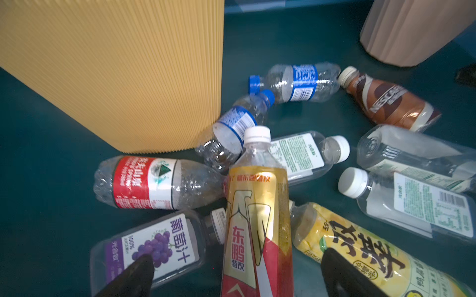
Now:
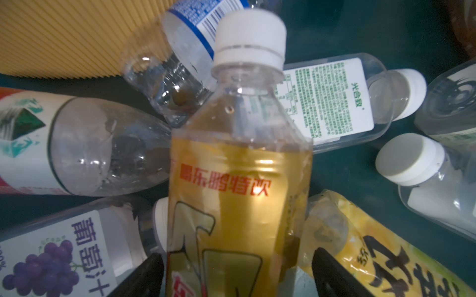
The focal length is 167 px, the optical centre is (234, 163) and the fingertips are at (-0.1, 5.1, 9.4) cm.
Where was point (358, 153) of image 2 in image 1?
[327, 183]
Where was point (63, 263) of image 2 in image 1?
[164, 244]
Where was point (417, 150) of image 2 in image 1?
[352, 175]
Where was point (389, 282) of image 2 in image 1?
[342, 239]
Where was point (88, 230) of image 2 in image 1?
[178, 224]
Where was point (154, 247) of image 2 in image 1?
[212, 233]
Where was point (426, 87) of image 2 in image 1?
[348, 144]
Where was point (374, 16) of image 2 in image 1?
[320, 111]
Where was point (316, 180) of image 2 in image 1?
[302, 198]
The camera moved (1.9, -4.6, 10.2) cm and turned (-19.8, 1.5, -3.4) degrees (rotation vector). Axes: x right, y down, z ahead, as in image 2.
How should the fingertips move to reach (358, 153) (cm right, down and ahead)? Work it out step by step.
Match in image 1: (327, 183)
Lens distortion: small
Corrected for the turn = (327, 183) rotated by (19.8, -1.5, 3.4) degrees = (323, 130)
Shift in x = 323 - 358 = -35 px
Pixels from centre = 323 - 234 = 89 px
Depth = (focal length · move right - pixels from centre · move ahead) / shift = (167 · 1.9 - 89 · 10.2) / (-35) = (317.3 - 907.8) / (-35) = -590.5 / (-35) = 16.9 cm
Right of the camera = (x - centre x) · depth / focal length = (358 - 234) · 16.9 / 167 = 12.5 cm
Down from the camera = (y - centre y) · depth / focal length = (153 - 163) · 16.9 / 167 = -1.0 cm
Offset = (right, down, depth) - fingertips = (12.5, -1.0, 16.9) - (-0.1, 5.1, 9.4) = (12.6, -6.1, 7.5) cm
Between the fingers? no
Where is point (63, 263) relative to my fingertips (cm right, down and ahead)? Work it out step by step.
Match in image 1: (164, 244)
Lens distortion: small
Corrected for the turn = (164, 244) rotated by (19.8, -1.5, 3.4) degrees = (163, 177)
Shift in x = 163 - 63 = 100 px
Pixels from centre = 163 - 234 = -71 px
Depth = (focal length · move right - pixels from centre · move ahead) / shift = (167 · 1.9 - (-71) · 10.2) / 100 = (317.3 - (-724.2)) / 100 = 1041.5 / 100 = 10.4 cm
Right of the camera ≈ -10.7 cm
Down from the camera ≈ 5.8 cm
Offset = (right, down, depth) - fingertips = (-10.7, 5.8, 10.4) - (-0.1, 5.1, 9.4) = (-10.6, 0.7, 1.0) cm
Between the fingers? no
